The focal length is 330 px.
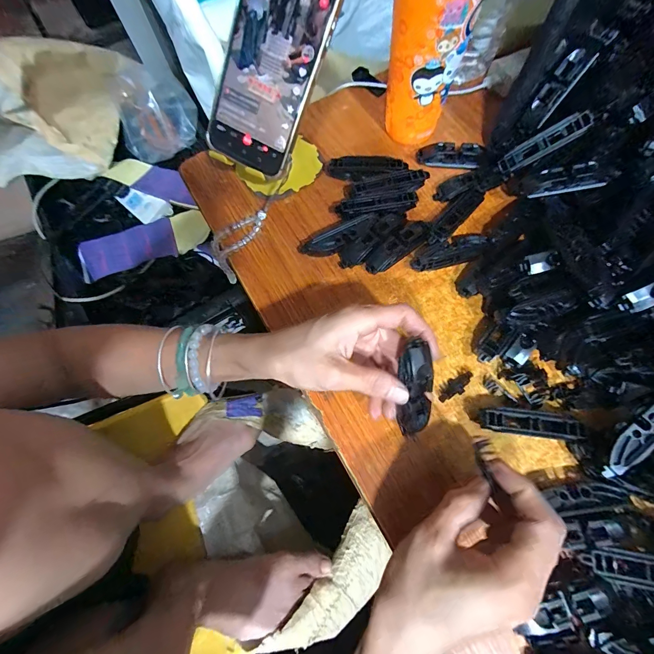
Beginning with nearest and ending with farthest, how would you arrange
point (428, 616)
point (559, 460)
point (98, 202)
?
point (428, 616), point (559, 460), point (98, 202)

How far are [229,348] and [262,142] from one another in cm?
18.8

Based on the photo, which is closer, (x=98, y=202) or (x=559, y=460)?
(x=559, y=460)

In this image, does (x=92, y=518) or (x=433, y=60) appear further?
(x=433, y=60)

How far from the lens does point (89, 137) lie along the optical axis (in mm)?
760

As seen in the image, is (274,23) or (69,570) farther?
(274,23)

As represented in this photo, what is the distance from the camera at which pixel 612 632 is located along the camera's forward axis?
0.20m

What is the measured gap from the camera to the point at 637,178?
0.29 metres

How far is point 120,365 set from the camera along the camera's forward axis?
10.91 inches

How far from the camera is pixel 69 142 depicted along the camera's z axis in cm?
74.7

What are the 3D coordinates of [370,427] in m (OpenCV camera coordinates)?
(0.036, 0.082, 0.268)

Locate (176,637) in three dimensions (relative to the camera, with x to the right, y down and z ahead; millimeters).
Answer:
(-125, 257, 270)

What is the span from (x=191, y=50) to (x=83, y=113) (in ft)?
1.52

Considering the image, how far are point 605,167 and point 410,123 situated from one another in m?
0.18

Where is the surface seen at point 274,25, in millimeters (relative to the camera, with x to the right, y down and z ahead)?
(-42, -241, 261)

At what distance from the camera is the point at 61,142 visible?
747mm

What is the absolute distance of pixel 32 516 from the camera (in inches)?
6.45

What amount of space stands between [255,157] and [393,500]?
1.029ft

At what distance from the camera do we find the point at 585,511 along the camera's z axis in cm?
23.0

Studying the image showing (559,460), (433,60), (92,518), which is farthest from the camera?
(433,60)

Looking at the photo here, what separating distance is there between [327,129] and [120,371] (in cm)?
34.9

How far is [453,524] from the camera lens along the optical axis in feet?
0.61

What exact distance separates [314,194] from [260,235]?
76 millimetres
